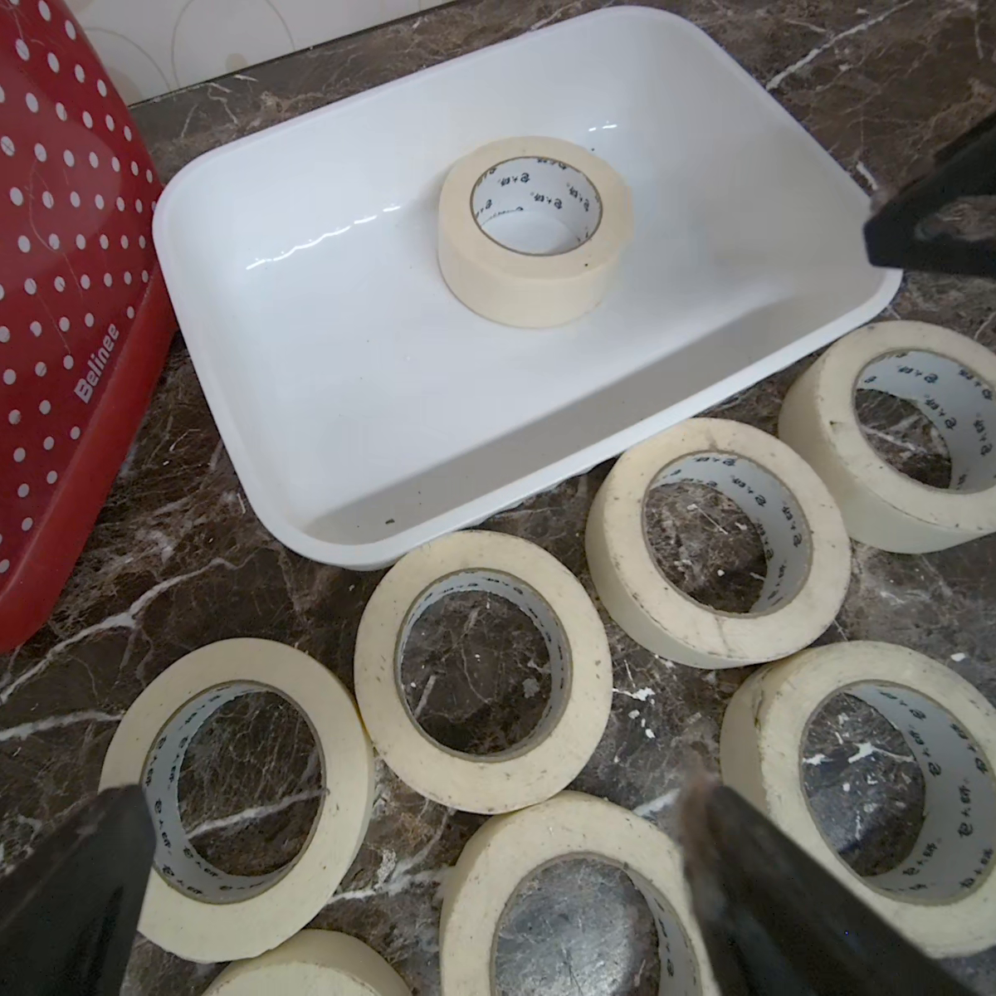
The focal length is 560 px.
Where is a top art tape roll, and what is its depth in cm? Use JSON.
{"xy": [534, 202], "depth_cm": 37.9}
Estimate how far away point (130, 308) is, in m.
0.311
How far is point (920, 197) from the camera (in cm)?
17.3
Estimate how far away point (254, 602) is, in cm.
30.0
